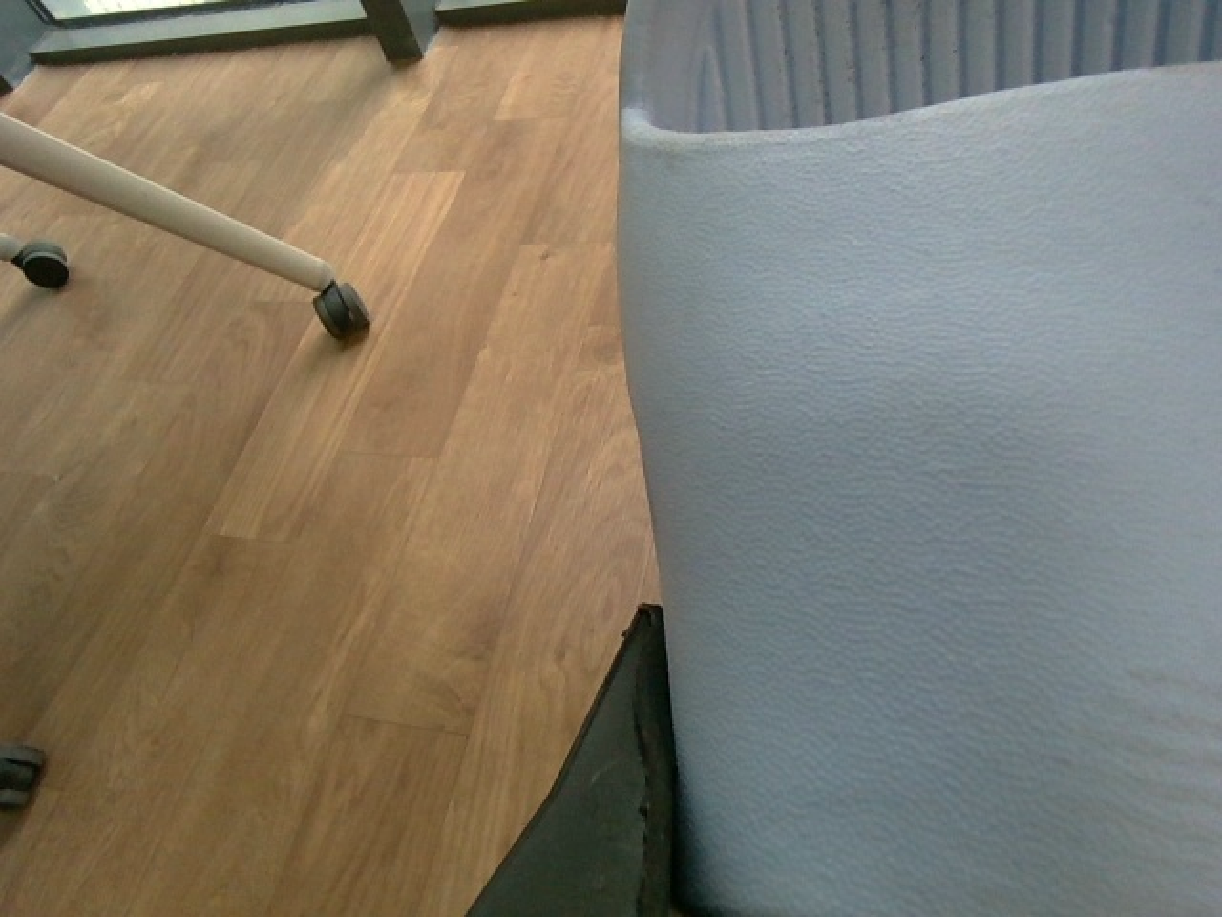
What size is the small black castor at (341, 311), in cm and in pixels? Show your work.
Physical size ≈ 5.4 cm
Endpoints: (327, 287), (354, 333)
Size in the image = √((354 − 327)² + (333 − 287)²) = 53 px
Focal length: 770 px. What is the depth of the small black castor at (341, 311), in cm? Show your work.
Distance = focal length × physical size / size in the image = 770 × 5.4 / 53 = 78.5 cm
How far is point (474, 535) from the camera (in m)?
0.647
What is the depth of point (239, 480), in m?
0.740
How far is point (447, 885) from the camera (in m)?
0.504
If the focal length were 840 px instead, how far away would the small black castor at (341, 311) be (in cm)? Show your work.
Distance = focal length × physical size / size in the image = 840 × 5.4 / 53 = 85.6 cm
